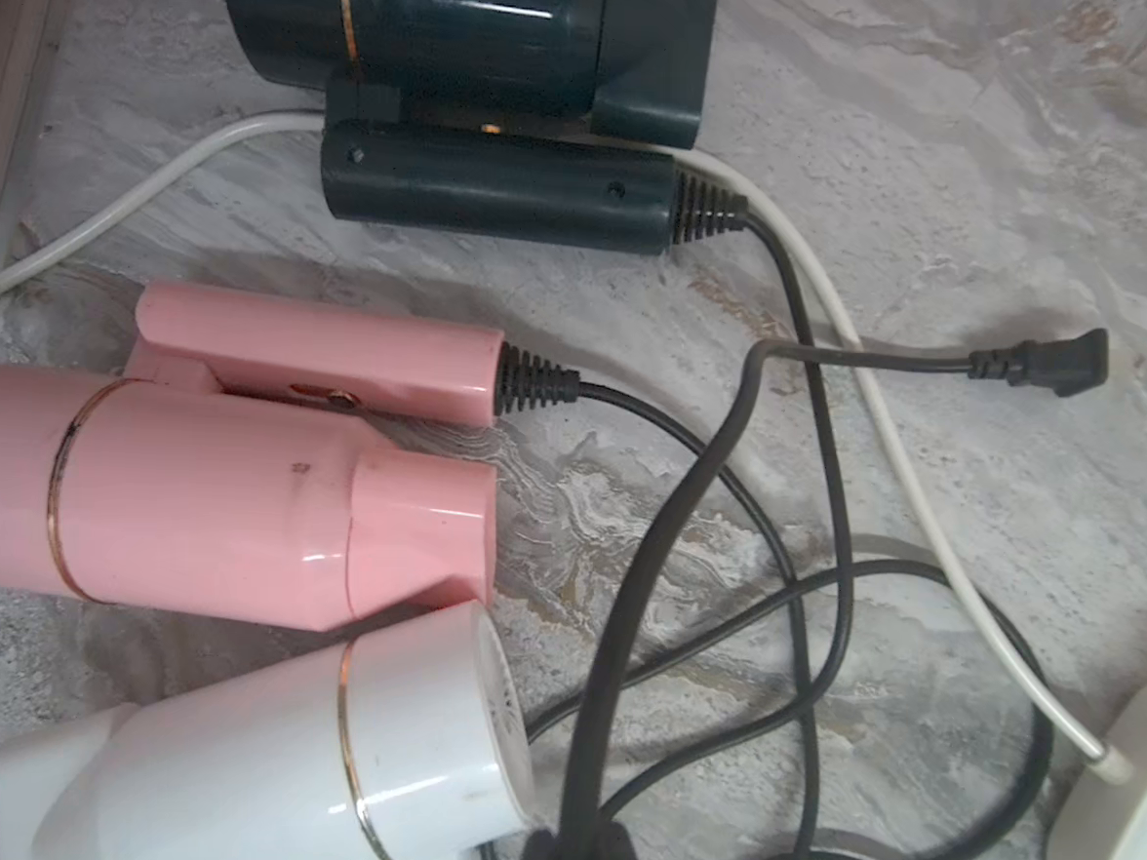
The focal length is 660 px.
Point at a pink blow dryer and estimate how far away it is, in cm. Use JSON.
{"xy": [155, 488], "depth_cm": 18.0}
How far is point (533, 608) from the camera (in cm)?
24.2
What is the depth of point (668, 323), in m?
0.250
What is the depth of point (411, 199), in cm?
22.6
